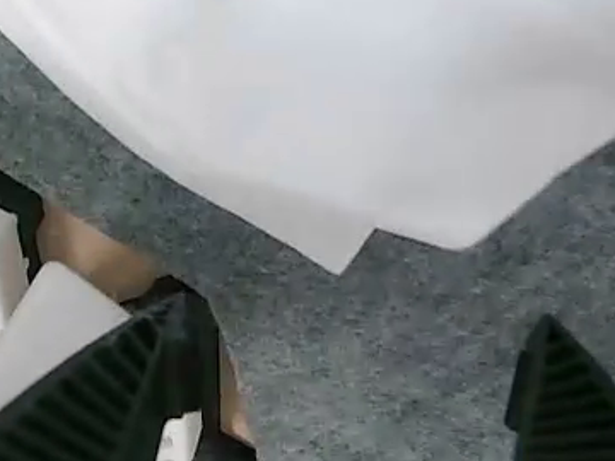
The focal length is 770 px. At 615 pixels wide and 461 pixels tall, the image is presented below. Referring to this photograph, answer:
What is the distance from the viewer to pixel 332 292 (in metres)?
0.20

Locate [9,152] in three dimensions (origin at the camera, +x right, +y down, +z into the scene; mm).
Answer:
(-74, -19, 187)

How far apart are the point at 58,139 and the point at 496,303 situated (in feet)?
0.38

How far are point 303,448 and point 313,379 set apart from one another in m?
0.03

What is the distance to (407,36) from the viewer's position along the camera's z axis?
0.511 feet

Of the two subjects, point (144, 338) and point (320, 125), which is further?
point (320, 125)

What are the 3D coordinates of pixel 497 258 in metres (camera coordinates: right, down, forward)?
(0.045, 0.007, 0.186)

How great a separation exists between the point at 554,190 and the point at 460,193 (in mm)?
20

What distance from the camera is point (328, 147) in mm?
174

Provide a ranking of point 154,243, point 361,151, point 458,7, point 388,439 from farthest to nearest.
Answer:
1. point 388,439
2. point 154,243
3. point 361,151
4. point 458,7

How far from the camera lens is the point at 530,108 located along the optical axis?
0.530 feet

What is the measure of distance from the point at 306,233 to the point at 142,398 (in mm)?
89

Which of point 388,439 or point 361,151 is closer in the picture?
point 361,151

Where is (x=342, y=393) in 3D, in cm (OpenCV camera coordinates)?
(1.0, 4.7, 22.4)

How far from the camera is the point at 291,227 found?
18.9cm

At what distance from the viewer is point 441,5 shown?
151mm

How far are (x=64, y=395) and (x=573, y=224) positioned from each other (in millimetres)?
121

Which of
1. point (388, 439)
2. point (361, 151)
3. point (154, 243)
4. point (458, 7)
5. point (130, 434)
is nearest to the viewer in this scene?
point (130, 434)

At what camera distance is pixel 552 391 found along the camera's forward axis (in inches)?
4.16

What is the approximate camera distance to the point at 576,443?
9.5cm

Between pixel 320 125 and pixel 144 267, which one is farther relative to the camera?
pixel 144 267

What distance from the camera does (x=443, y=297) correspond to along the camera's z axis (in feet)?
0.64

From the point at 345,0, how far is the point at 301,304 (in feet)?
0.27
